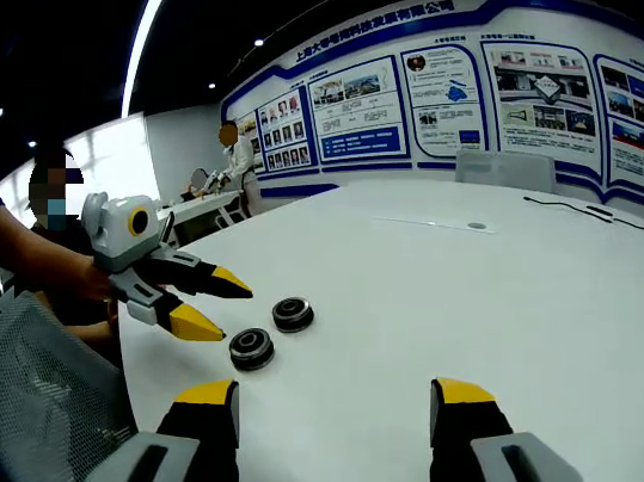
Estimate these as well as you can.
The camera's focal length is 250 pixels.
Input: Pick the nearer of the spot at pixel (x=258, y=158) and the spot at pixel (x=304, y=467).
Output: the spot at pixel (x=304, y=467)
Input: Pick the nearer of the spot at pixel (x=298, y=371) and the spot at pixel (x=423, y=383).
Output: the spot at pixel (x=423, y=383)
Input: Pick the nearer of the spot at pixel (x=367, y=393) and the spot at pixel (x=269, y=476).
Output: the spot at pixel (x=269, y=476)
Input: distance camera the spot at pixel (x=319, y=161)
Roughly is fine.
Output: 2915 mm
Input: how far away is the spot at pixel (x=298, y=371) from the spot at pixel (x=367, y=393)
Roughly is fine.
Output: 64 mm
